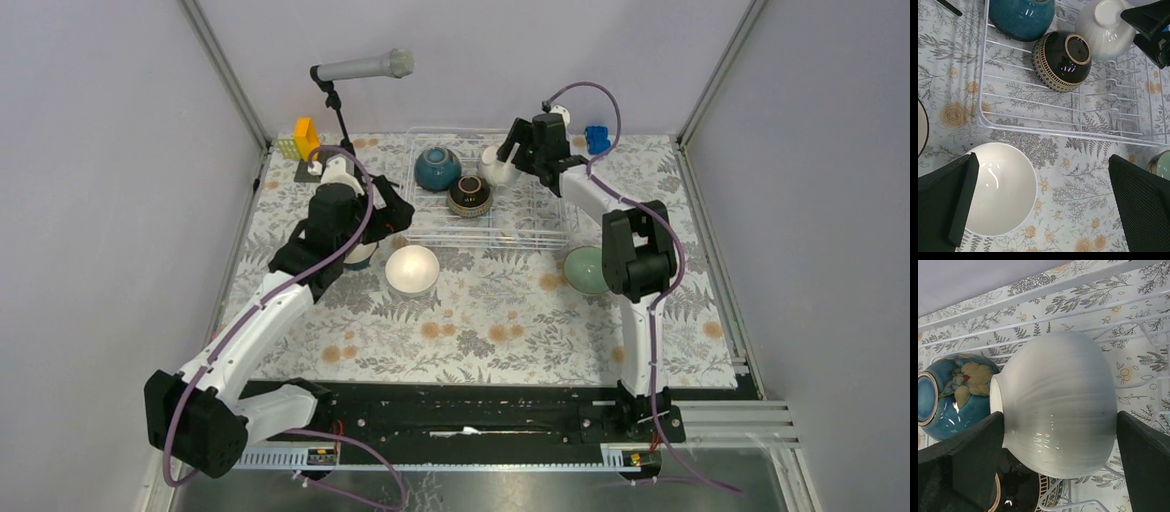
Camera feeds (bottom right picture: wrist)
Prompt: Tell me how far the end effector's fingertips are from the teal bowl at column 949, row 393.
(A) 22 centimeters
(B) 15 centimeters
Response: (B)

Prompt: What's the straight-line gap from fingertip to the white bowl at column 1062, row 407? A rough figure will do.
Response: 2 centimeters

